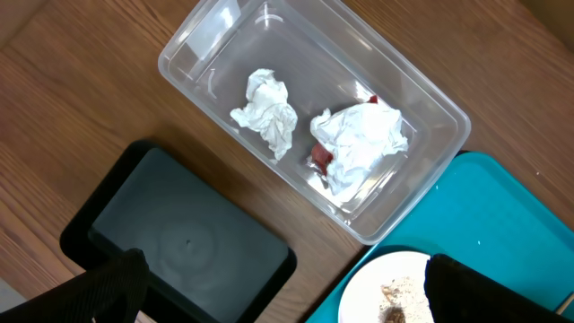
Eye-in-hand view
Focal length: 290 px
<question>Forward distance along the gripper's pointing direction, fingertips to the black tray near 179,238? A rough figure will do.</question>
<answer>0.25 metres</answer>
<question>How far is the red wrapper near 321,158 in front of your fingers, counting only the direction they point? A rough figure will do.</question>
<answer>0.27 metres</answer>
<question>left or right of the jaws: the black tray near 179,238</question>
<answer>left</answer>
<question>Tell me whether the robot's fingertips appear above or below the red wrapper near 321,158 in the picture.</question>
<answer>below</answer>
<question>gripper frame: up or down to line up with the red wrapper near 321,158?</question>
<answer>down</answer>
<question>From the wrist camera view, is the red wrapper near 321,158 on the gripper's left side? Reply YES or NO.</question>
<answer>NO</answer>
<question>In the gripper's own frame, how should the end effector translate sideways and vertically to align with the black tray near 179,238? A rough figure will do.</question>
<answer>left 0.15 metres, then down 0.21 metres</answer>
